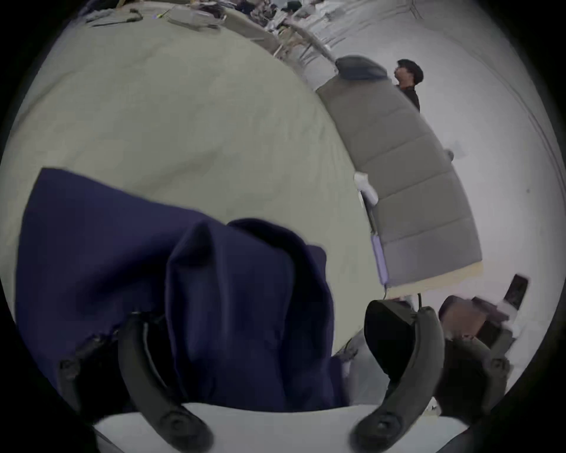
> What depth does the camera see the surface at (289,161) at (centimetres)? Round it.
27 cm.
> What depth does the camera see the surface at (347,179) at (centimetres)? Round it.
50 cm.
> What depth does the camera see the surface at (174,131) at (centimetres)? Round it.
13 cm.
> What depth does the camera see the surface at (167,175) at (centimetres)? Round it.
12 cm.
